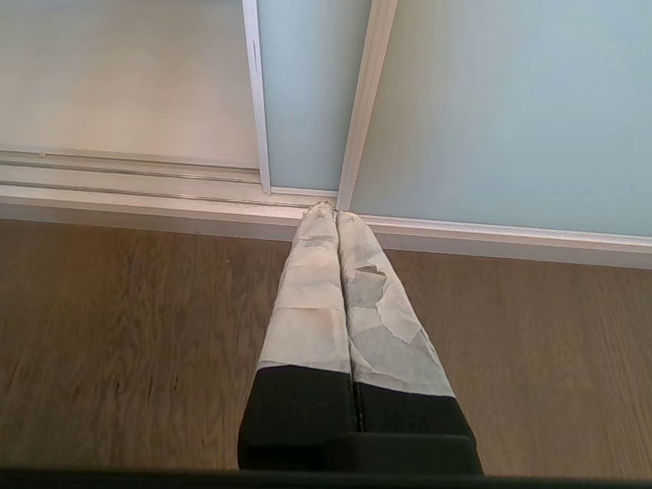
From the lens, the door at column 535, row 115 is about 51.2 cm away.
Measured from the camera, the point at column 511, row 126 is 52.8 cm away.
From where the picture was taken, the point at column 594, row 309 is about 77.9 cm away.
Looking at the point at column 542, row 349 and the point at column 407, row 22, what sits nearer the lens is the point at column 407, row 22.
